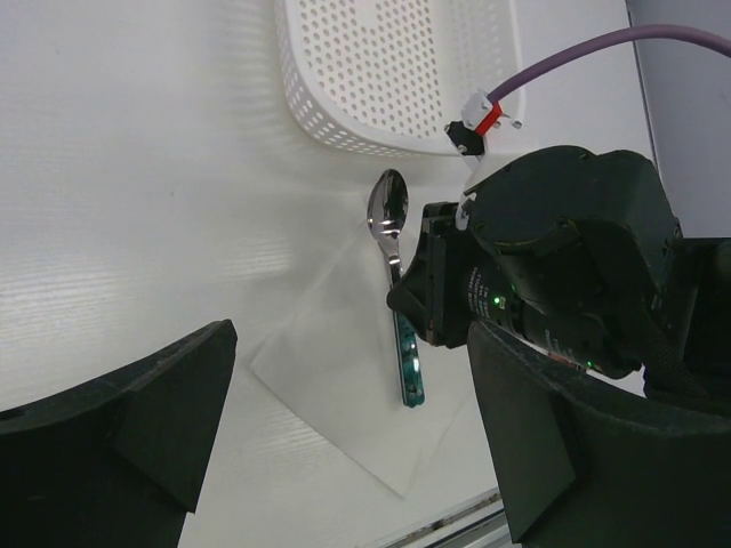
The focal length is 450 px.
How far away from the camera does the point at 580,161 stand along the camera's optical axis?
7.12 inches

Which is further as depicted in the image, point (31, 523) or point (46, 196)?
point (46, 196)

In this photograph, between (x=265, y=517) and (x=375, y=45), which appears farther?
(x=375, y=45)

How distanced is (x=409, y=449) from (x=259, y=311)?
0.19 m

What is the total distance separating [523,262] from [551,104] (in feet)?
1.60

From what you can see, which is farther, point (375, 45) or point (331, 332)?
point (375, 45)

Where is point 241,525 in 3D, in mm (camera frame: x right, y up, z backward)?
(-99, -190, -343)

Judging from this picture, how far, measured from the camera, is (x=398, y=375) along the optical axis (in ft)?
1.39

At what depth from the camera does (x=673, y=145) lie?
727 millimetres

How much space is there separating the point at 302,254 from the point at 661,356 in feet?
0.92

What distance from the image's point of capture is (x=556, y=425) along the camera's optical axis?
8.3 cm

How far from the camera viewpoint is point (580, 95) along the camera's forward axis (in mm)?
618

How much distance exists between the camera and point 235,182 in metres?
0.37

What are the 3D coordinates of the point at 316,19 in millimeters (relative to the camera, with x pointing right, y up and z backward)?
(-49, 247, -420)

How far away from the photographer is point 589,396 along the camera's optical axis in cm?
8.1

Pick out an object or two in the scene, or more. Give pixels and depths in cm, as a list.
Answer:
- spoon [408,361]: 42.0 cm
- napkin [331,383]: 39.1 cm
- basket [342,114]: 32.8 cm

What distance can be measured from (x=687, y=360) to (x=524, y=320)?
7.9cm

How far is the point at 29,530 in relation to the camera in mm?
64
